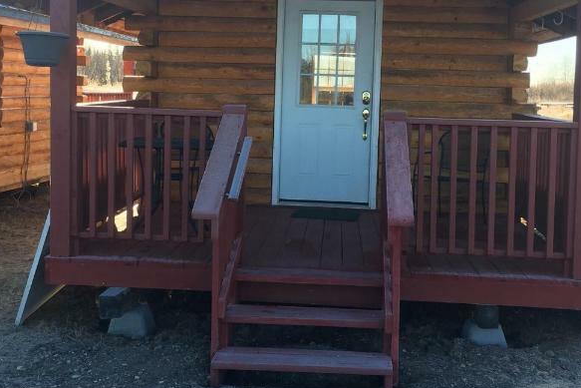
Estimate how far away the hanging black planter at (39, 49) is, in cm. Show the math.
Edges: (19, 39), (68, 39)
Physical span ~ 31.8 cm
Span in the image = 68 - 19 = 49 px
Focal length ~ 660 px
Depth = focal length * physical span / span in the image = 660 * 31.8 / 49 = 428.3 cm
